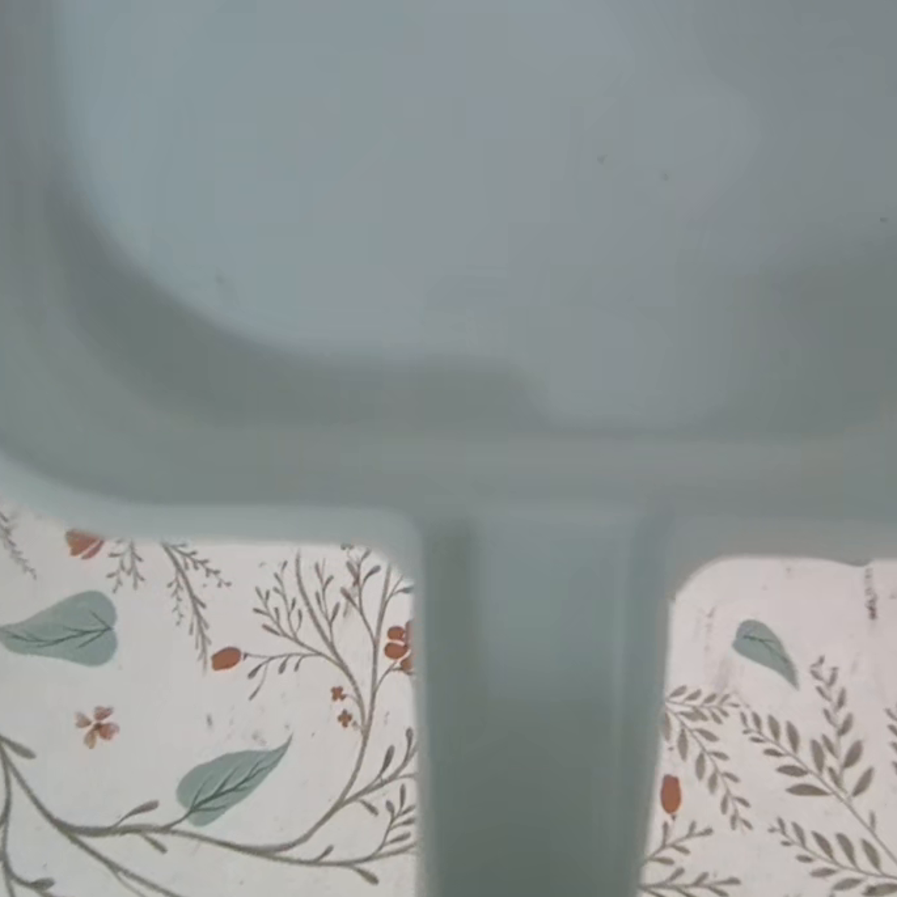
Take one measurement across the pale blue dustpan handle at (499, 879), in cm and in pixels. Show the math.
Actual span ≈ 2.0 cm
Edges: (420, 879), (639, 879)
Span in pixels = 639 - 420 = 219 px
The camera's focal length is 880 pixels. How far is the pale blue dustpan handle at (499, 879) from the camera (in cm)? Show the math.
Depth = focal length × actual span / span in pixels = 880 × 2.0 / 219 = 8.0 cm
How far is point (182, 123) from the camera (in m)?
0.099
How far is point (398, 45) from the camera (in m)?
0.102
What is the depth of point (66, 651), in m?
0.250
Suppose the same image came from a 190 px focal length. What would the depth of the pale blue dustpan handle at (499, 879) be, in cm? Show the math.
Depth = focal length × actual span / span in pixels = 190 × 2.0 / 219 = 1.7 cm
